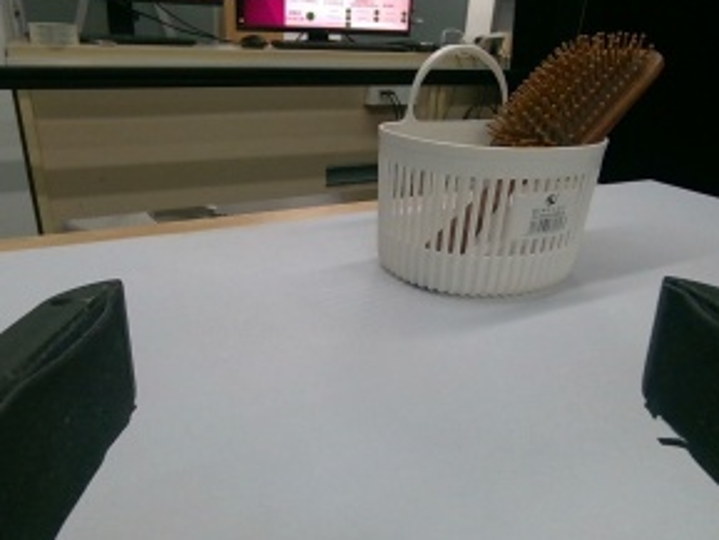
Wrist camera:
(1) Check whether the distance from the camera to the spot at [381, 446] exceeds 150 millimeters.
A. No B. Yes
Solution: B
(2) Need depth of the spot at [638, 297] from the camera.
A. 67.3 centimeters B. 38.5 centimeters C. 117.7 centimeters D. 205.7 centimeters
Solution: B
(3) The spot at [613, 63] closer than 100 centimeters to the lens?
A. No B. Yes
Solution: B
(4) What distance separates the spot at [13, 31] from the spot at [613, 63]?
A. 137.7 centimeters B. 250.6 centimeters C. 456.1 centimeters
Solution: A
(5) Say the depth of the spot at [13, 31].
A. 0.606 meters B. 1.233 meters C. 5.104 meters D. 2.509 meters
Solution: B
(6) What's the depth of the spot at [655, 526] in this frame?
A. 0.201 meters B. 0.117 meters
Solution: A
